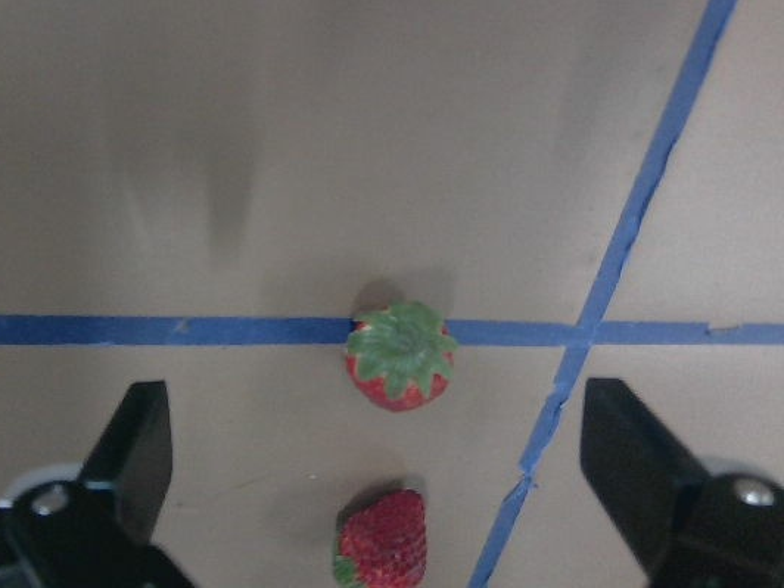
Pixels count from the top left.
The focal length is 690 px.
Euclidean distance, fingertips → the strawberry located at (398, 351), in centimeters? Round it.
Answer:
3 cm
